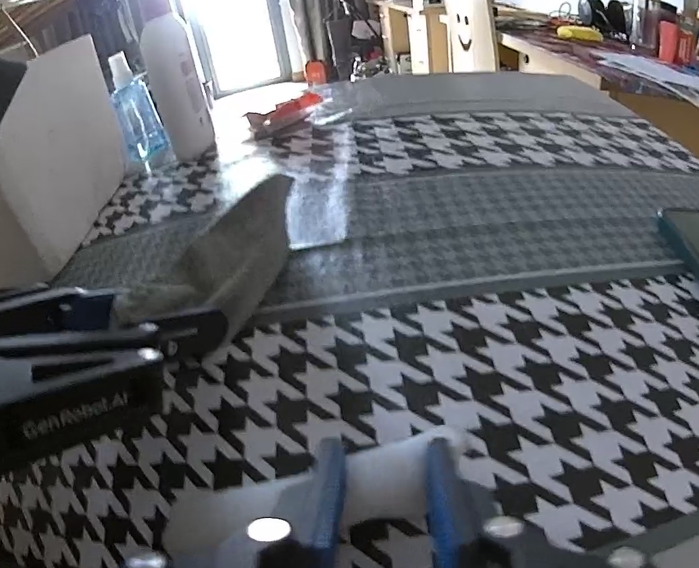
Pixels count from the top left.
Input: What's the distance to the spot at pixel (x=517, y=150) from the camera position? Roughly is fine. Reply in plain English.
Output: Its depth is about 285 mm.
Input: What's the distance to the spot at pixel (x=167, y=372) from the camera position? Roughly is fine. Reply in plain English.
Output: Its depth is about 172 mm.
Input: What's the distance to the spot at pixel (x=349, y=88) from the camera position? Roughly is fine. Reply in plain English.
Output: Its depth is about 453 mm.
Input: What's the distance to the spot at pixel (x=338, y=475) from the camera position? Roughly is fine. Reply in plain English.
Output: Its depth is about 92 mm.
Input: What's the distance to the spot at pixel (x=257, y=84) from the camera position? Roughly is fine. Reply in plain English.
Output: Its depth is about 3521 mm.
